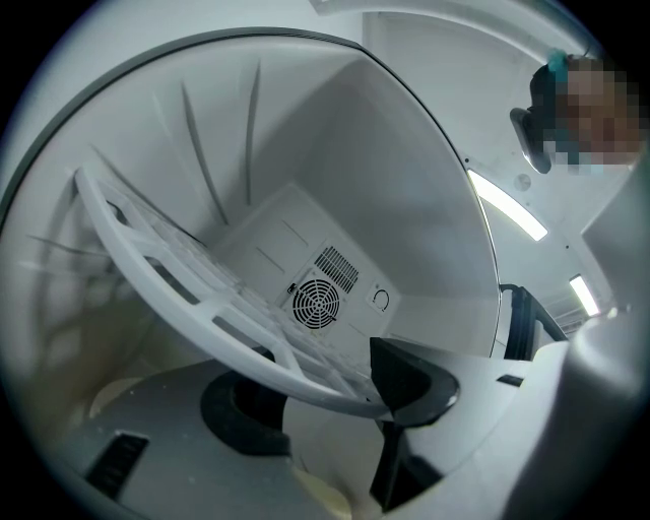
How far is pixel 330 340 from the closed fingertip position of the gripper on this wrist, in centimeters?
16.3

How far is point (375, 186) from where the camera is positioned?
0.18 metres

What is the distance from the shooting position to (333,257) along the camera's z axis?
10.52 inches

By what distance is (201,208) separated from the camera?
0.345 ft

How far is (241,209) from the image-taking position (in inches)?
6.90

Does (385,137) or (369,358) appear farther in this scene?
(369,358)

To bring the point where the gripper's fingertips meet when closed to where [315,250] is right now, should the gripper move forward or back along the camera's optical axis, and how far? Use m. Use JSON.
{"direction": "forward", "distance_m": 0.143}

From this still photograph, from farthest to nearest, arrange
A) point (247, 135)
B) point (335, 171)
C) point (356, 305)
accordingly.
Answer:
1. point (356, 305)
2. point (335, 171)
3. point (247, 135)

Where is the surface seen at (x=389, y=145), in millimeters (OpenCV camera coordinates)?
(62, -117, 127)

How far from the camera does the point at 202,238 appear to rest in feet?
0.46

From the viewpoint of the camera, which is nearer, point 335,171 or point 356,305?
point 335,171

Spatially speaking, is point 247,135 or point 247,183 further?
point 247,183

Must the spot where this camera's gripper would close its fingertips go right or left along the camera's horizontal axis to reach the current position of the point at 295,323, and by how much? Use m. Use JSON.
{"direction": "left", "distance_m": 0.056}

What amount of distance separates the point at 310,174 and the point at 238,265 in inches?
6.86

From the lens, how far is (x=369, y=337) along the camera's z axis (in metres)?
0.29

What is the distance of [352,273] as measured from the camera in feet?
0.93

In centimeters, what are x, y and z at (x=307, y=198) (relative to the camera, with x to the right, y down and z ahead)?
(-3.6, -10.9, 25.3)

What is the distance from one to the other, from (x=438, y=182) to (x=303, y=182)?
7.79 inches

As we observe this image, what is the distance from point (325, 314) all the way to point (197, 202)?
22.0 cm

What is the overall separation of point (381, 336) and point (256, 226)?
12.44 inches

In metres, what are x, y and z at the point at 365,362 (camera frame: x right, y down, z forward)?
(0.076, 0.207, 0.277)

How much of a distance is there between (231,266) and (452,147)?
291mm

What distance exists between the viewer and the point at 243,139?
8.4 centimetres

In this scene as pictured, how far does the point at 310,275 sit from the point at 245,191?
5.88 inches

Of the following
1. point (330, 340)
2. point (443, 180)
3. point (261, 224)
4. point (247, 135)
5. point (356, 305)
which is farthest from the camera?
point (356, 305)

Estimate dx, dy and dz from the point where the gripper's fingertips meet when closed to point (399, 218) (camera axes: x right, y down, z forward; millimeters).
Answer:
(89, -111, 83)

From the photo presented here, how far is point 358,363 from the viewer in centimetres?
26.9
